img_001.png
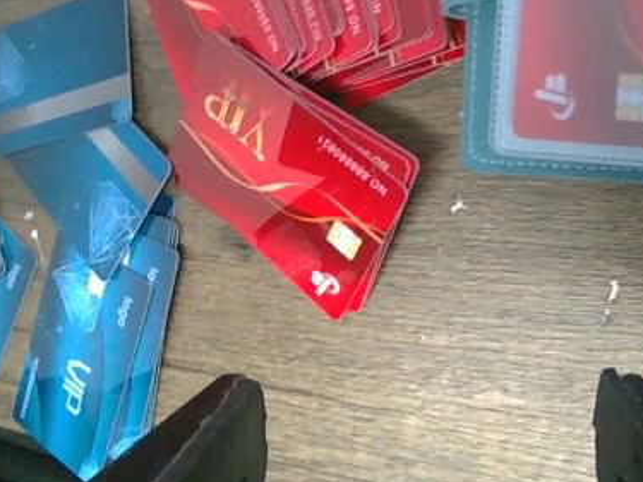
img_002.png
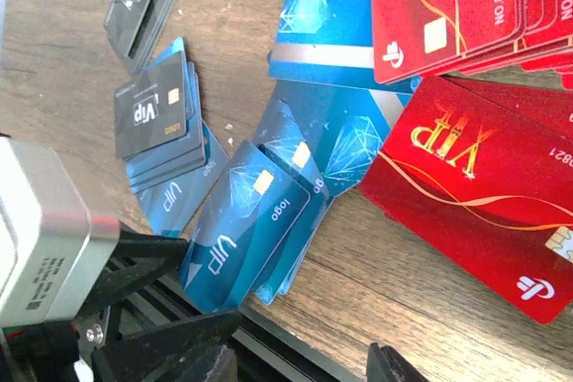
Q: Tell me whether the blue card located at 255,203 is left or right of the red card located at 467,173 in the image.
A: Left
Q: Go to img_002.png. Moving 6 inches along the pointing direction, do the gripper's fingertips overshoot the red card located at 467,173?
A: Yep
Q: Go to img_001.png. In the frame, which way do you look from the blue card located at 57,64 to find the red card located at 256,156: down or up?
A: Down
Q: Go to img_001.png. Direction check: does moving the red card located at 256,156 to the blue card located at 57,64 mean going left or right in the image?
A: Left
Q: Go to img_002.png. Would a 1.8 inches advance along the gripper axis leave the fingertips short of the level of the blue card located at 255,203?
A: Yep
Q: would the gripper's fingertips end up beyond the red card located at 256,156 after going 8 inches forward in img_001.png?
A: Yep
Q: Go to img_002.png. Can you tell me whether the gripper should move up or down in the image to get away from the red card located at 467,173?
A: Down
